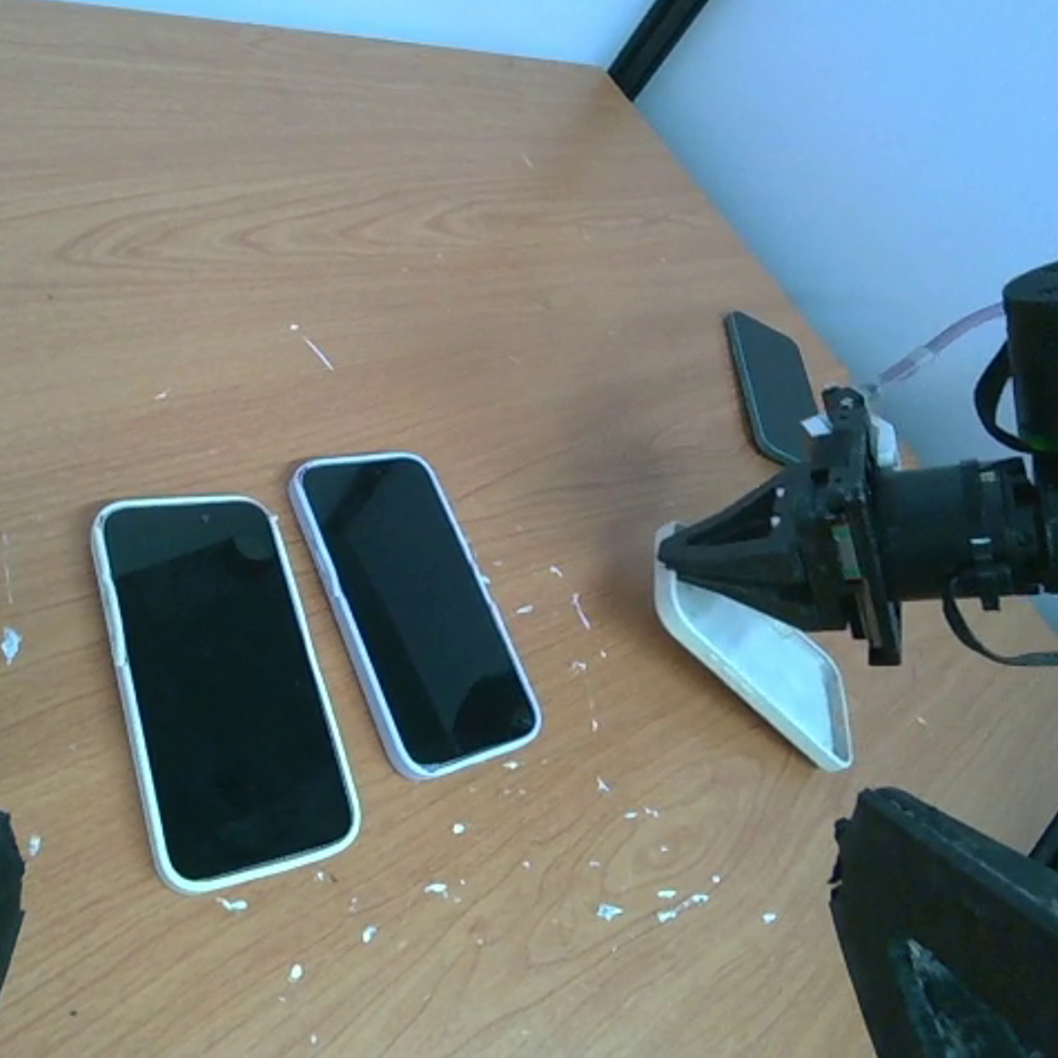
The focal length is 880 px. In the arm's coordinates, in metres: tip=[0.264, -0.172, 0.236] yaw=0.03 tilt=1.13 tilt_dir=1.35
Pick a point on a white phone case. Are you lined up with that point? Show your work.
White phone case: at (408, 767)
Going straight down, the gripper lands at: (87, 1042)
Gap right in the picture ~ 0.101 m
Gap up in the picture ~ 0.100 m
Picture right, in the arm's axes = (cos(yaw), sin(yaw)) = (cos(0.03), sin(0.03)) = (1.000, 0.030)
Picture up, in the arm's axes = (-sin(yaw), cos(yaw)) = (-0.030, 1.000)
Move = gap right * picture right + gap up * picture up = 0.101 * (1.000, 0.030) + 0.100 * (-0.030, 1.000) = (0.098, 0.103) m
Target = tip + move = (0.264, -0.172) + (0.098, 0.103) = (0.362, -0.069) m
Length of the move = sqrt(0.098**2 + 0.103**2) = 0.142 m
Lined up (within 0.02 m)? 0.142 >= 0.02, so no
